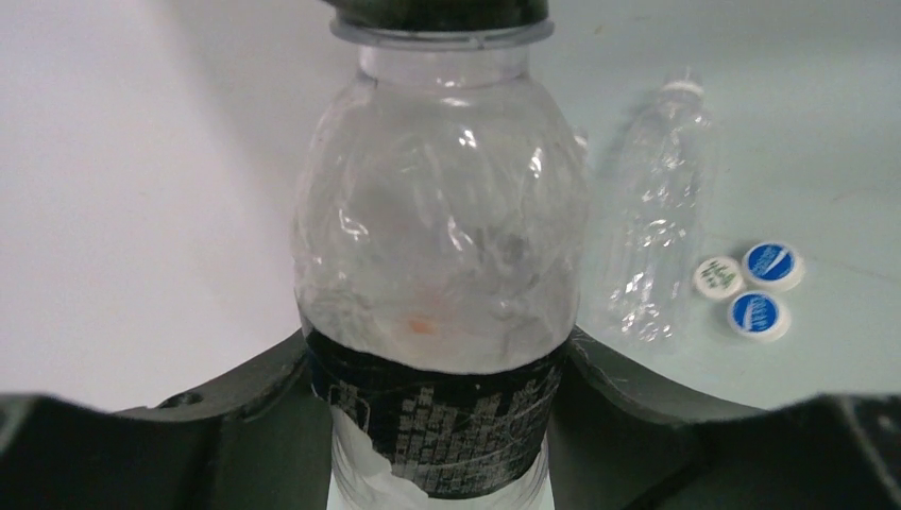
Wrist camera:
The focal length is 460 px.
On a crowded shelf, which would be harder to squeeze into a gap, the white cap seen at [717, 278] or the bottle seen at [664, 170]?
the bottle
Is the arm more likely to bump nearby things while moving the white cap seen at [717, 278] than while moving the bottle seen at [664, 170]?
no
